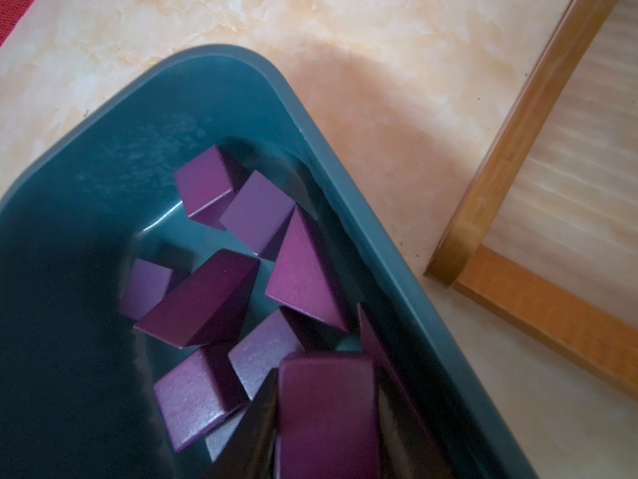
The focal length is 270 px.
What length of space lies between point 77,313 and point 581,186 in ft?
0.845

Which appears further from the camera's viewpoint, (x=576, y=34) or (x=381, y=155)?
(x=381, y=155)

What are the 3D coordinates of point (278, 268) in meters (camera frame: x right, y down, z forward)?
(-0.018, 0.012, 0.120)

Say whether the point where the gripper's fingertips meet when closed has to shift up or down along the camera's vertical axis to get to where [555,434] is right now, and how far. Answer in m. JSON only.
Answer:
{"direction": "down", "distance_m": 0.027}

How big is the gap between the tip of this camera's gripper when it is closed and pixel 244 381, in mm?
38

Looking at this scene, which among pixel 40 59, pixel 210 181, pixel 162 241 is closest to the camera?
pixel 210 181

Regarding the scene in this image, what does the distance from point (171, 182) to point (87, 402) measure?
110 millimetres

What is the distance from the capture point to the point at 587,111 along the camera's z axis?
12.8 centimetres

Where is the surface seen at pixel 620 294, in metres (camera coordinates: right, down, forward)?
(0.128, 0.022, 0.112)

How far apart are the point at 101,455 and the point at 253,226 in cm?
11.5

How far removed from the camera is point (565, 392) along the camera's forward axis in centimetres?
11.2

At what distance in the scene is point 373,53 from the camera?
6.52 inches

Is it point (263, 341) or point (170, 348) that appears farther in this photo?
point (170, 348)

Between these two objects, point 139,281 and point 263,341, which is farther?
point 139,281

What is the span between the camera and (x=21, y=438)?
4.12 inches

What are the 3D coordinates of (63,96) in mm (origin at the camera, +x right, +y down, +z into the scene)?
(-224, -117, 235)

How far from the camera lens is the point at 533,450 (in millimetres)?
111

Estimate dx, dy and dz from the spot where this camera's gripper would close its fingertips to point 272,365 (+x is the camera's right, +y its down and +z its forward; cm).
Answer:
(-2.1, 0.0, 1.6)

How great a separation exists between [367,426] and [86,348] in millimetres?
146

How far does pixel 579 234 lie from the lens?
0.392 feet

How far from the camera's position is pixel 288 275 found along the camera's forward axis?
0.387ft

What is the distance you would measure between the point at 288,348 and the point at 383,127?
0.400 ft

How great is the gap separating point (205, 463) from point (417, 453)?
127 mm

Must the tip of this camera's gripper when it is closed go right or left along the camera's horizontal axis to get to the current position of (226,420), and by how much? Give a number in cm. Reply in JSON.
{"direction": "left", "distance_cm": 4.3}

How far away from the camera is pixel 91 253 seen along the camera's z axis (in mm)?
156

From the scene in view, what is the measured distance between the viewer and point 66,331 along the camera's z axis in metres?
0.136

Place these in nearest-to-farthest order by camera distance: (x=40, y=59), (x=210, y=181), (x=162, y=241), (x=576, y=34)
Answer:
(x=576, y=34)
(x=210, y=181)
(x=162, y=241)
(x=40, y=59)
